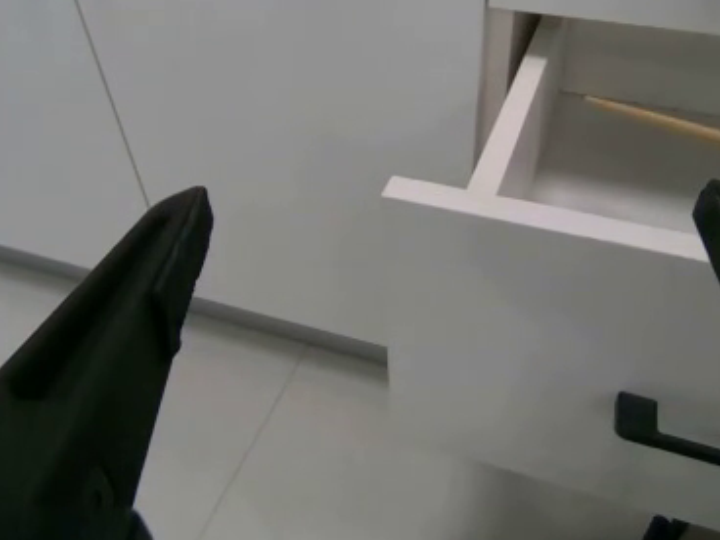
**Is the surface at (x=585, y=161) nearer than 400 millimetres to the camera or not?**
No

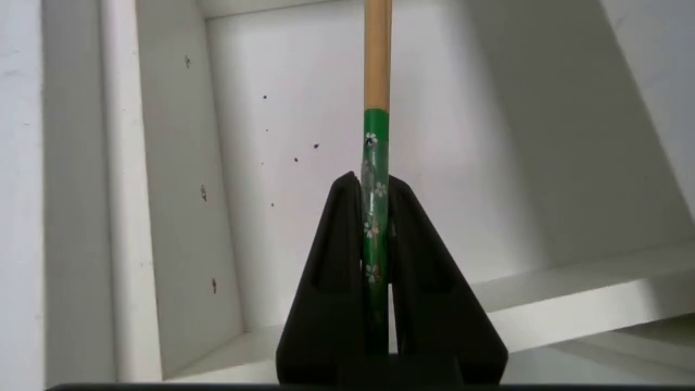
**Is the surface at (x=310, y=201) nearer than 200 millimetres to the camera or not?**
No

